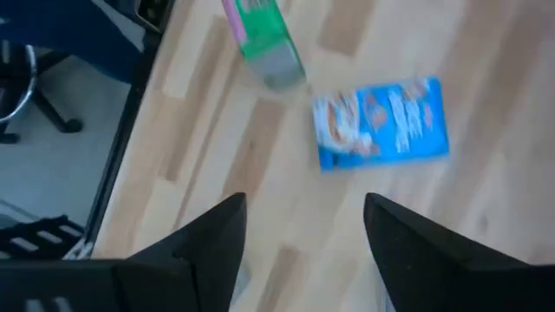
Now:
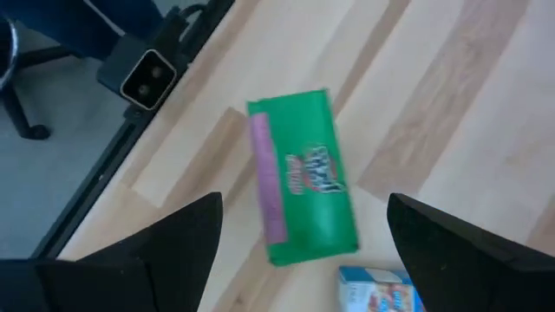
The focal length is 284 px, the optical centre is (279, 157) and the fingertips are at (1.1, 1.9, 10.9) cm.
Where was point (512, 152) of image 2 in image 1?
out of view
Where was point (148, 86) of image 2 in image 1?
[153, 9]
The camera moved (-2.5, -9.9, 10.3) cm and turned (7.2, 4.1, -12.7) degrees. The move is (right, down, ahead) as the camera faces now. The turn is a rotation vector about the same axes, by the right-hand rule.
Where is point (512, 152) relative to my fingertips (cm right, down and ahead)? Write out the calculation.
Same point in image 1: out of view, so can't triangulate
Depth by eye ≈ 22.4 cm
Right of the camera ≈ 18.7 cm
Down from the camera ≈ -0.4 cm
From the fingertips = (right, down, depth) - fingertips = (18.7, -0.4, 22.4) - (1.1, 1.9, 10.9) = (17.6, -2.3, 11.5) cm
Would the fingertips close on that exact spot? no
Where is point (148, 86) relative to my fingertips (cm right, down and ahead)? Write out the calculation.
Same point in image 1: (153, 9)
Lens distortion: small
Corrected for the turn = (153, 9) rotated by (-7.2, -4.1, 12.7) degrees = (168, 23)
Disparity in y = 23 - 86 = -63 px
Pixels from centre = 23 - 157 = -134 px
Depth = (focal length · move down - pixels from centre · move ahead) / disparity = (284 · (-9.9) - (-134) · 10.3) / (-63) = (-2811.6 - (-1380.2)) / (-63) = -1431.4 / (-63) = 22.7 cm
Right of the camera = (x - centre x) · depth / focal length = (148 - 279) · 22.7 / 284 = -10.5 cm
Down from the camera = (y - centre y) · depth / focal length = (86 - 157) · 22.7 / 284 = -5.7 cm
From the fingertips = (right, down, depth) - fingertips = (-10.5, -5.7, 22.7) - (1.1, 1.9, 10.9) = (-11.6, -7.6, 11.8) cm
Would the fingertips close on that exact spot? no
